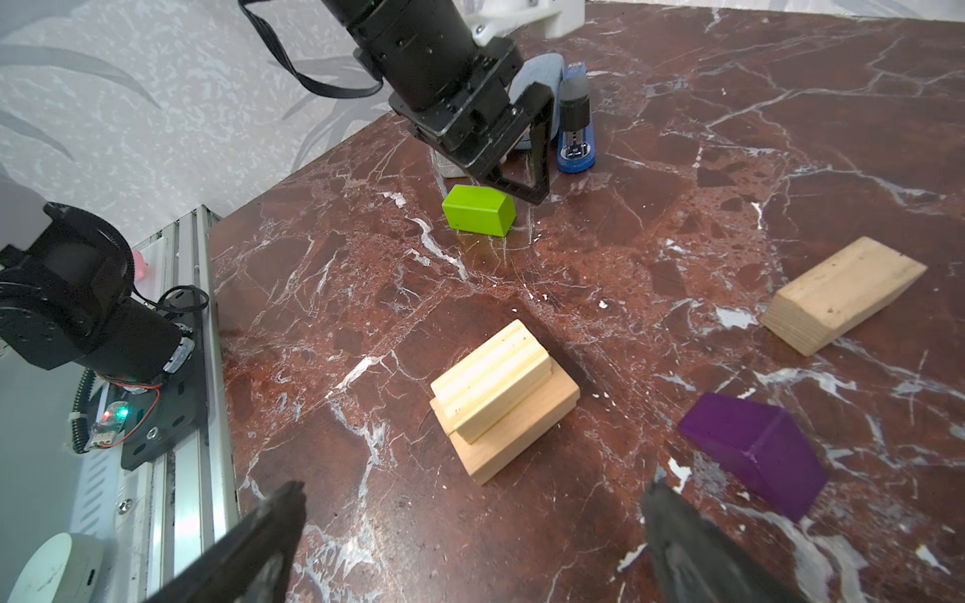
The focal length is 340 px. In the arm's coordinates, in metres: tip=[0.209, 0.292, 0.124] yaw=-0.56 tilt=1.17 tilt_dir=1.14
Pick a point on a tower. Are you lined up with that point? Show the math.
Tower: at (501, 397)
Where the gripper would land if it went straight down: (528, 546)
Offset right in the picture ≈ 0.000 m
Offset up in the picture ≈ 0.056 m
Picture right, in the arm's axes = (cos(yaw), sin(yaw)) = (cos(-0.56), sin(-0.56)) = (0.847, -0.531)
Picture up, in the arm's axes = (-sin(yaw), cos(yaw)) = (0.531, 0.847)
Move = offset right · picture right + offset up · picture up = 0.000 · (0.847, -0.531) + 0.056 · (0.531, 0.847) = (0.030, 0.047) m
New position = tip + move = (0.209, 0.292) + (0.030, 0.047) = (0.239, 0.339) m
Length of the move = √(0.030² + 0.047²) = 0.056 m
Lined up (within 0.02 m)? 0.056 ≥ 0.02, so no
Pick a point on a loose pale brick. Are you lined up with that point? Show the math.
Loose pale brick: at (841, 292)
Where the gripper would land if it went straight down: (528, 546)
Offset right in the picture ≈ 0.182 m
Offset up in the picture ≈ 0.096 m
Picture right, in the arm's axes = (cos(yaw), sin(yaw)) = (cos(-0.56), sin(-0.56)) = (0.847, -0.531)
Picture up, in the arm's axes = (-sin(yaw), cos(yaw)) = (0.531, 0.847)
Move = offset right · picture right + offset up · picture up = 0.182 · (0.847, -0.531) + 0.096 · (0.531, 0.847) = (0.205, -0.015) m
New position = tip + move = (0.209, 0.292) + (0.205, -0.015) = (0.414, 0.277) m
Length of the move = √(0.205² + (-0.015)²) = 0.206 m
Lined up (within 0.02 m)? 0.206 ≥ 0.02, so no
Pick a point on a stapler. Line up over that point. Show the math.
Stapler: at (574, 131)
Where the gripper would land if it went straight down: (528, 546)
Offset right in the picture ≈ 0.084 m
Offset up in the picture ≈ 0.293 m
Picture right, in the arm's axes = (cos(yaw), sin(yaw)) = (cos(-0.56), sin(-0.56)) = (0.847, -0.531)
Picture up, in the arm's axes = (-sin(yaw), cos(yaw)) = (0.531, 0.847)
Move = offset right · picture right + offset up · picture up = 0.084 · (0.847, -0.531) + 0.293 · (0.531, 0.847) = (0.227, 0.204) m
New position = tip + move = (0.209, 0.292) + (0.227, 0.204) = (0.436, 0.496) m
Length of the move = √(0.227² + 0.204²) = 0.305 m
Lined up already (within 0.02 m)? 0.305 ≥ 0.02, so no
